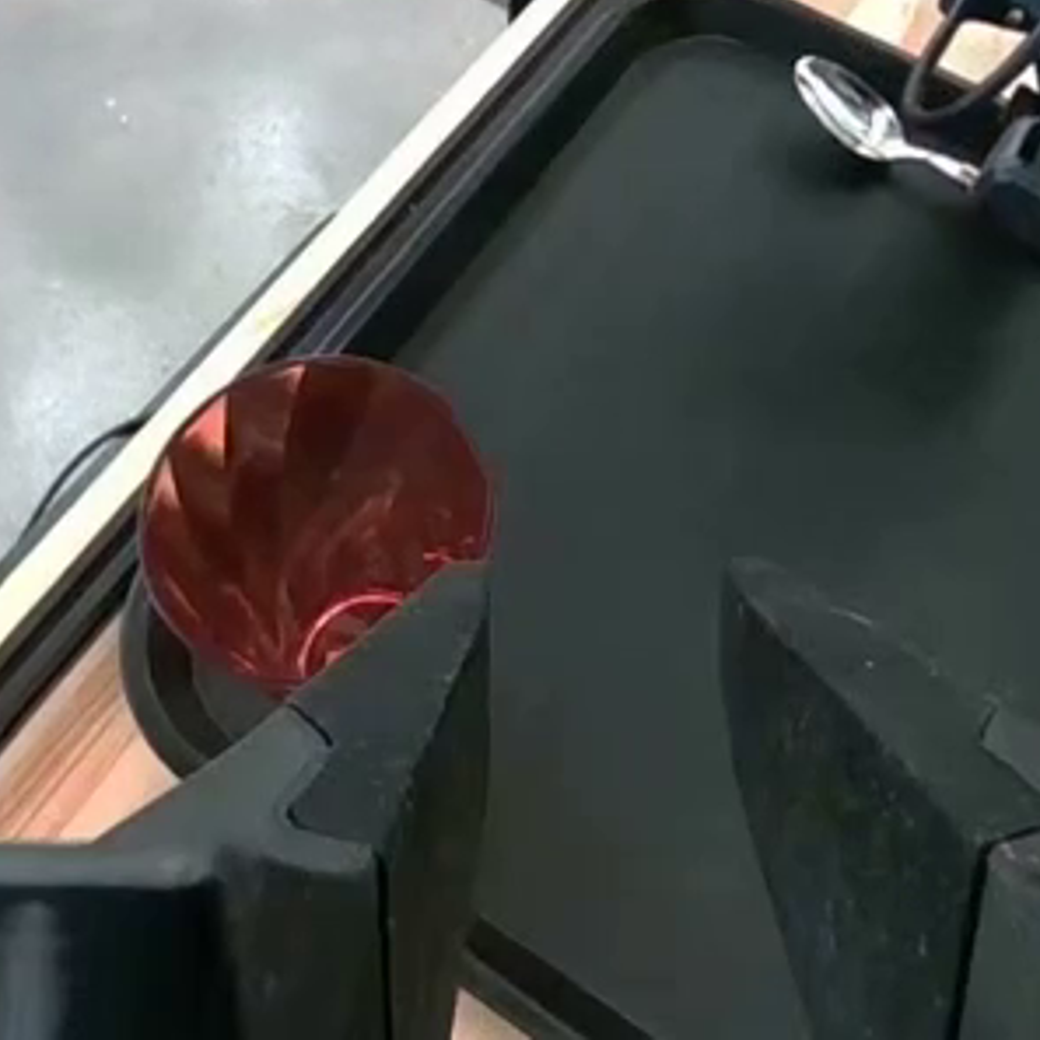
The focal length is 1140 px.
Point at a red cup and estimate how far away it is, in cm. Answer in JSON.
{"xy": [316, 498], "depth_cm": 34.4}
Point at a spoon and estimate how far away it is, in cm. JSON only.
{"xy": [845, 106], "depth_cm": 53.9}
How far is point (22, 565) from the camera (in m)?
0.43
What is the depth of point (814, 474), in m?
0.47
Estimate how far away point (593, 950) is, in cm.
38.2
